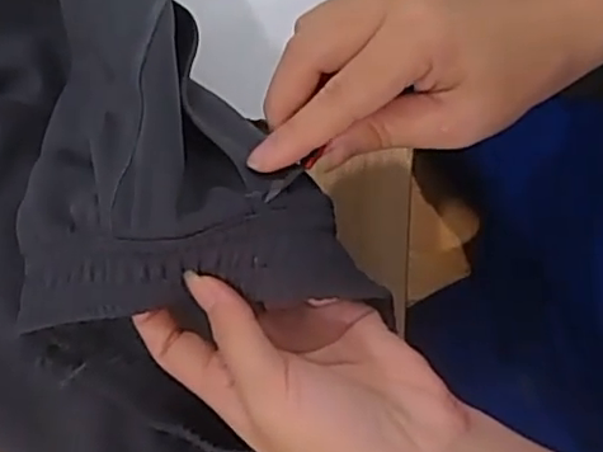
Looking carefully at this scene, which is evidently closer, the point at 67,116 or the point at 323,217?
the point at 323,217

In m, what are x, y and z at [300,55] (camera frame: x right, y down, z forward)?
(-0.001, -0.069, 0.287)

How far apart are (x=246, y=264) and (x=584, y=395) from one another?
0.701 ft

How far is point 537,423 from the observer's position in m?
0.43

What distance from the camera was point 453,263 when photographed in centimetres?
56.2

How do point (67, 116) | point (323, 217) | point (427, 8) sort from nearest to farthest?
point (427, 8)
point (323, 217)
point (67, 116)

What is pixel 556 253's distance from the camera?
443mm

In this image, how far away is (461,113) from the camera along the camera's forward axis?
29.1cm

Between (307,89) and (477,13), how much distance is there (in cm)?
7.3

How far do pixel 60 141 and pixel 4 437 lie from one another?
145mm

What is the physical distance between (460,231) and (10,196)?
0.34 m

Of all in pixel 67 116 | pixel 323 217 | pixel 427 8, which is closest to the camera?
pixel 427 8

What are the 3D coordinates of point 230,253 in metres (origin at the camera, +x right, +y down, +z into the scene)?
(-0.029, 0.010, 0.295)

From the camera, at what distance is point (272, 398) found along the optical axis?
28.4 centimetres

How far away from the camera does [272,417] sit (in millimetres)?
283

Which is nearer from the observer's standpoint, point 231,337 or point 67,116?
point 231,337

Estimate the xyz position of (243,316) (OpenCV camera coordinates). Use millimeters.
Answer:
(-24, 34, 296)

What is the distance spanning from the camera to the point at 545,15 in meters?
0.30

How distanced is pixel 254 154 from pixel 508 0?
4.82 inches

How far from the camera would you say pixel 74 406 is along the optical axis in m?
0.37

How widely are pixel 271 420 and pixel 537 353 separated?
0.21 meters

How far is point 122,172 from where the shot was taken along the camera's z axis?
307 mm
